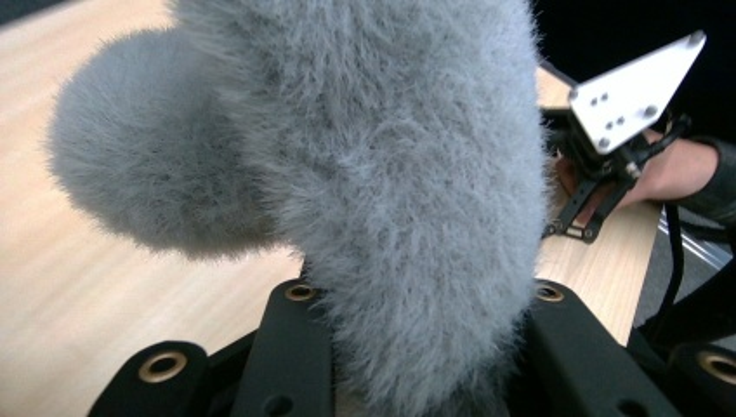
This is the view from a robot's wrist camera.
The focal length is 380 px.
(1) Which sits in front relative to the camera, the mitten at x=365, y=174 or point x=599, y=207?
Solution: mitten at x=365, y=174
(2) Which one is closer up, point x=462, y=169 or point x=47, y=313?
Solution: point x=462, y=169
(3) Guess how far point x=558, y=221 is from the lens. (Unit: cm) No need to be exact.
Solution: 31
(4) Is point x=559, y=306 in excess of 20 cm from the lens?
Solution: No.
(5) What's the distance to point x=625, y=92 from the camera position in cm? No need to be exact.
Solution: 25
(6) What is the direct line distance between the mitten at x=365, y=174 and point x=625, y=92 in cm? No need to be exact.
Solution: 26
